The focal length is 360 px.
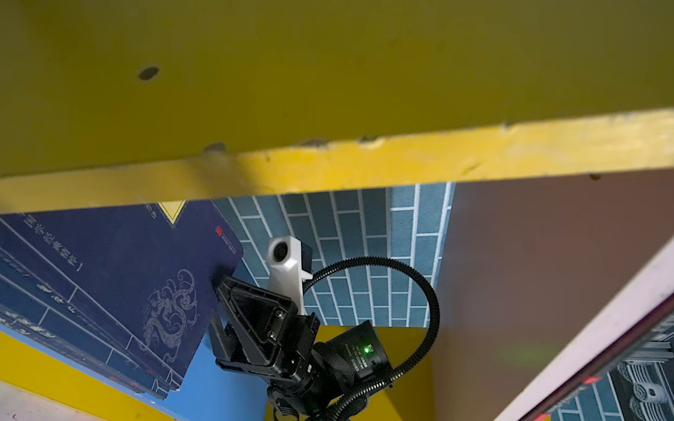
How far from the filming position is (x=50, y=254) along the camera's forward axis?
152 mm

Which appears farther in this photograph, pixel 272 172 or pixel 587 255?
pixel 587 255

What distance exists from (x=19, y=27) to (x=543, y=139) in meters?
0.19

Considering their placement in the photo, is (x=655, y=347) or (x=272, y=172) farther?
(x=655, y=347)

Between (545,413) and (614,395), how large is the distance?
832 millimetres

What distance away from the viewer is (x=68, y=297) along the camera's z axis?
0.16 m

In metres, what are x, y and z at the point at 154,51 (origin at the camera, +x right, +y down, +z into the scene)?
(-0.056, -0.044, 0.112)

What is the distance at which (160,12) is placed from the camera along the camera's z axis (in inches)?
5.08

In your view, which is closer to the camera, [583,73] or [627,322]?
[583,73]

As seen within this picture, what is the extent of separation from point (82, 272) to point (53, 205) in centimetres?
9.6

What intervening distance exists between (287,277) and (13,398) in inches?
10.65

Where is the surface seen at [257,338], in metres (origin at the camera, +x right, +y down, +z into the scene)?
(-0.063, 0.094, 0.262)

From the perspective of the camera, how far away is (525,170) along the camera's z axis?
0.08m

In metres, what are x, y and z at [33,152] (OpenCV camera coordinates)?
(-0.079, -0.014, 0.089)

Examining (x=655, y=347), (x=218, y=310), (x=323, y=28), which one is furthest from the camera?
(x=655, y=347)

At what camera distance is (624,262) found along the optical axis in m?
0.11

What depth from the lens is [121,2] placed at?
0.14 m

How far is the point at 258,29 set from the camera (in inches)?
4.30

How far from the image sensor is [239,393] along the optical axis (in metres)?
0.41

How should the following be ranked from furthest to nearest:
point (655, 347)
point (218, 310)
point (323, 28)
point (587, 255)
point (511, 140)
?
1. point (655, 347)
2. point (218, 310)
3. point (587, 255)
4. point (323, 28)
5. point (511, 140)

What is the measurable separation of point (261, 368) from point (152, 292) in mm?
102

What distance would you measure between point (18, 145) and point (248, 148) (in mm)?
69

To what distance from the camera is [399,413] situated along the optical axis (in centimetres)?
47.7
